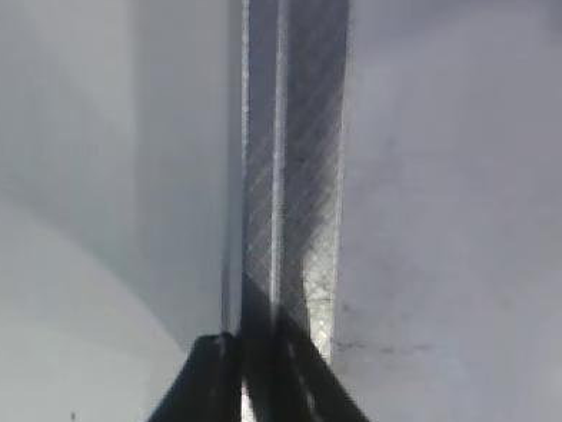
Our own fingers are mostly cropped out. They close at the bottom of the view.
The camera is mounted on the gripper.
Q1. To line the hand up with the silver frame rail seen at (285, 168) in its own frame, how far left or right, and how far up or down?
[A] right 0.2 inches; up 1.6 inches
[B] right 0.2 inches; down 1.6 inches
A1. A

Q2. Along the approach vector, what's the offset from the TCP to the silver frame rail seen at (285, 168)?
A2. 0.3 inches

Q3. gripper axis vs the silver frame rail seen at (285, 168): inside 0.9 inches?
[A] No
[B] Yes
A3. A

